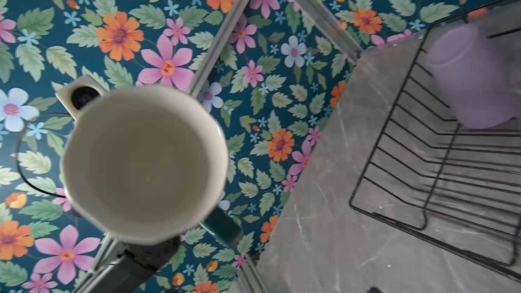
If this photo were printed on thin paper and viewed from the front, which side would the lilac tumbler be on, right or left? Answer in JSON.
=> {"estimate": "right"}
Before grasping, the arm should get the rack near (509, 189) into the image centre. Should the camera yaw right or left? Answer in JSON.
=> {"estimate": "right"}
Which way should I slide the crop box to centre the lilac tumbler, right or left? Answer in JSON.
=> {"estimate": "right"}
